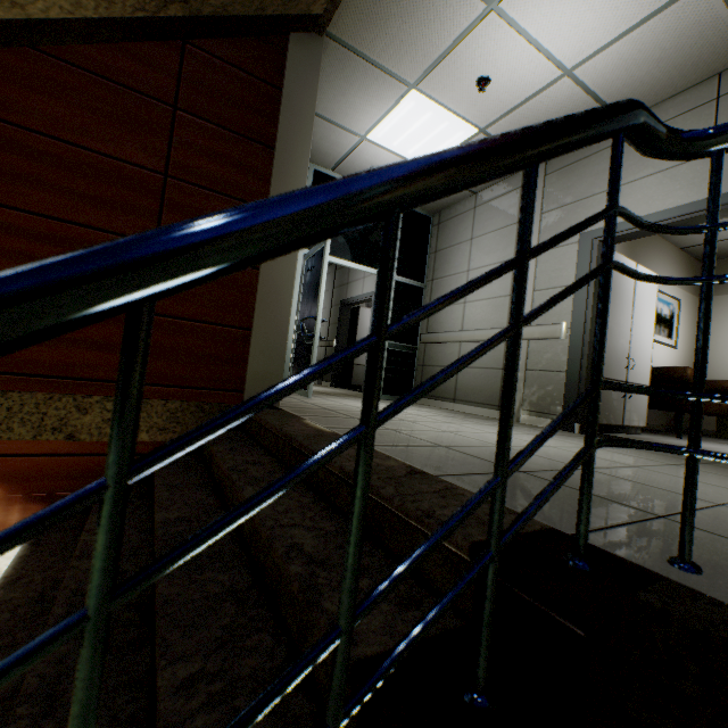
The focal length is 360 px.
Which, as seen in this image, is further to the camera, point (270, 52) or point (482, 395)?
point (482, 395)

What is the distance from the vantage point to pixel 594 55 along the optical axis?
10.3 feet

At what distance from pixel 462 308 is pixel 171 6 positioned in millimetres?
4427

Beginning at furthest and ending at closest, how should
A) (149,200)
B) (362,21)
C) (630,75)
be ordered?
(630,75) → (362,21) → (149,200)

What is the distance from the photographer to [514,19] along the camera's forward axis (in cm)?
290

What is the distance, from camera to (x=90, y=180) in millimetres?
2402

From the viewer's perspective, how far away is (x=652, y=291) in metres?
4.72

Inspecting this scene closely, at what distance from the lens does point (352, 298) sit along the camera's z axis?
8.66 meters

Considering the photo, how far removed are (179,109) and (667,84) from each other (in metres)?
4.22

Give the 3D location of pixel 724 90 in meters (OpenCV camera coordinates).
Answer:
(3.09, -2.35, 3.12)

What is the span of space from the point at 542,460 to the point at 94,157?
3345 mm

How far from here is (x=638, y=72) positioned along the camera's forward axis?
3.22 metres

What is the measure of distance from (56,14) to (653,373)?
6.90m

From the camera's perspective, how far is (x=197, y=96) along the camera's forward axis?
2.71 m

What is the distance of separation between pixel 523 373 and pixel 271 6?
13.7 ft

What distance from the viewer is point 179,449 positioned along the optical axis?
14.3 inches

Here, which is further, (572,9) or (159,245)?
(572,9)

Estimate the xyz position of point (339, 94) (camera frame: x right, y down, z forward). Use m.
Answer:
(-0.26, -2.87, 3.89)

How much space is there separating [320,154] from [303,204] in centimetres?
534

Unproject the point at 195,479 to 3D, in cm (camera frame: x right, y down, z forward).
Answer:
(-95, 65, 204)

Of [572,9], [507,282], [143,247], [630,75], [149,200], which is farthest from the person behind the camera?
[507,282]

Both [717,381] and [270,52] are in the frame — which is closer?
[270,52]

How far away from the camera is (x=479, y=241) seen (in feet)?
17.6
